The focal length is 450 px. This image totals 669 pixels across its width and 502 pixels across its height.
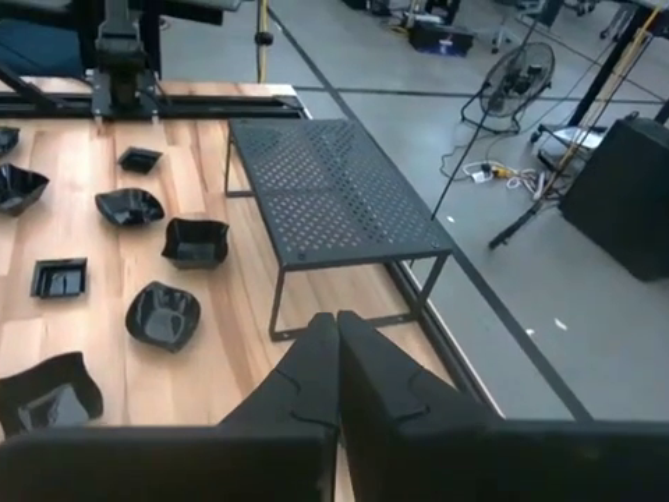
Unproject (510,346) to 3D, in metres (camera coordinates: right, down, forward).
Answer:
(0.677, 0.370, 1.812)

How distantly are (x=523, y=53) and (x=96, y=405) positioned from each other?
3.400 m

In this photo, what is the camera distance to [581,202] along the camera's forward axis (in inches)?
99.76

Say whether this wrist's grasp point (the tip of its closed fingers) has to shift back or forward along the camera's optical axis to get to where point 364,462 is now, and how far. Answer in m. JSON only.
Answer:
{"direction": "back", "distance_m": 0.031}

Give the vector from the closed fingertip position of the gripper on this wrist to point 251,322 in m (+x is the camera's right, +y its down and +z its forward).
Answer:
(-0.110, 0.075, 0.473)

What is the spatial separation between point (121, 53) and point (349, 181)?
0.511m

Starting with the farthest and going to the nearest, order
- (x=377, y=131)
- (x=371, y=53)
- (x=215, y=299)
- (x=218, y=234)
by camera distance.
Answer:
(x=371, y=53), (x=377, y=131), (x=218, y=234), (x=215, y=299)

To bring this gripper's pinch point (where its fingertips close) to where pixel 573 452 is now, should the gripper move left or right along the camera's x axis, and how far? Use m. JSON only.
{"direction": "right", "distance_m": 0.019}

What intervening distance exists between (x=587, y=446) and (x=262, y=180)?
570 millimetres

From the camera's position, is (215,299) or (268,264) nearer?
(215,299)

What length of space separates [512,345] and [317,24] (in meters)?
3.724

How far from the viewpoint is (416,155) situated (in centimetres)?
281.4

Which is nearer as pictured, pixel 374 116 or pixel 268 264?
pixel 268 264

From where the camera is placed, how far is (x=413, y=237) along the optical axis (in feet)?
1.848

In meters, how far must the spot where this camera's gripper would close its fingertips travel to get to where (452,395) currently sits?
0.045

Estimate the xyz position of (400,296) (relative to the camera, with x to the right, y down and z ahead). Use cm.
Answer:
(9.6, 6.7, 67.9)

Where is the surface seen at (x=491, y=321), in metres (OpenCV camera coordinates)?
(0.630, 0.286, 1.892)

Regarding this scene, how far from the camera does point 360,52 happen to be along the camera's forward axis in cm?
400.4

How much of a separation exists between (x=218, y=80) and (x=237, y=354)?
281.6cm

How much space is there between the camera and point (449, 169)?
276.8 cm

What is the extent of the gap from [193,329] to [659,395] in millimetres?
1939

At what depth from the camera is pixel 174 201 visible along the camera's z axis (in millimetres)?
724

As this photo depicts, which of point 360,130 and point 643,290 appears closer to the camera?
point 360,130

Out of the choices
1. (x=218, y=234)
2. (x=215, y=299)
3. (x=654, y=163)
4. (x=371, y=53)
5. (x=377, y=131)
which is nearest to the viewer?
(x=215, y=299)

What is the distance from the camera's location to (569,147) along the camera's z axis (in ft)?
9.980

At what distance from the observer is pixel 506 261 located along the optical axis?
222.5cm

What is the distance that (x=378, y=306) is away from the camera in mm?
655
